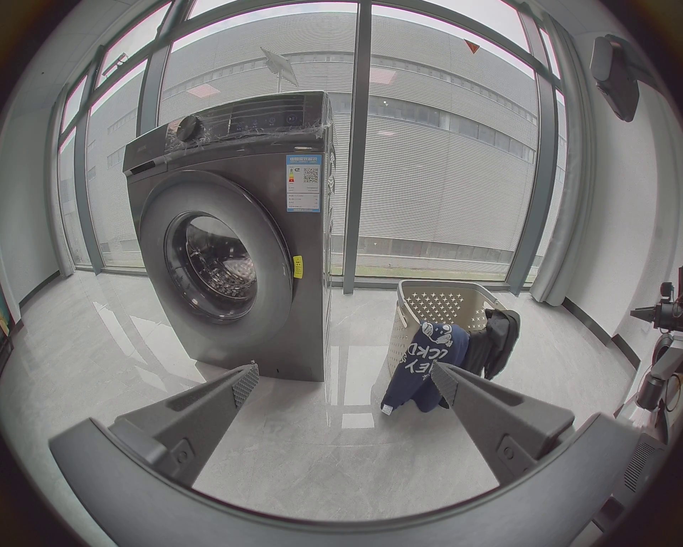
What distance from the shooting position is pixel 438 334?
0.417 metres

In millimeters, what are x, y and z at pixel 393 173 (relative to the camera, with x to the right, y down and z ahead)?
(319, -602, 1017)

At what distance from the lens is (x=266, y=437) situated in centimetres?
43.0

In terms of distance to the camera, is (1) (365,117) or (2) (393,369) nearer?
(2) (393,369)

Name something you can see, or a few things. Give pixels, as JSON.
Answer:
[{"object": "machine", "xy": [234, 243]}]

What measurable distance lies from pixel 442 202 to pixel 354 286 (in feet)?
2.717

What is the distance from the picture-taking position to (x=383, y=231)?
118.4 cm

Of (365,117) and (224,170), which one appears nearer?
(224,170)

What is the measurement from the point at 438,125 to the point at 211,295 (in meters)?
1.451

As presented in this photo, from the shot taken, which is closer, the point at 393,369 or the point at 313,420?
the point at 313,420

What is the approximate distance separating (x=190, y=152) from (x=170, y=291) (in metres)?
0.409

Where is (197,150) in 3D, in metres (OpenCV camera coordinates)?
(-0.297, -0.254, 0.280)

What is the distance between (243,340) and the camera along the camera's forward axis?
20.15 inches

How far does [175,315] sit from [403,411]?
2.738ft

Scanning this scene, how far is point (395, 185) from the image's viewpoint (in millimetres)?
1050

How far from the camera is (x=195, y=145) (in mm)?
274

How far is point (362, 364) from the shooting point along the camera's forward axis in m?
0.720

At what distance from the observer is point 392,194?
1.075 metres
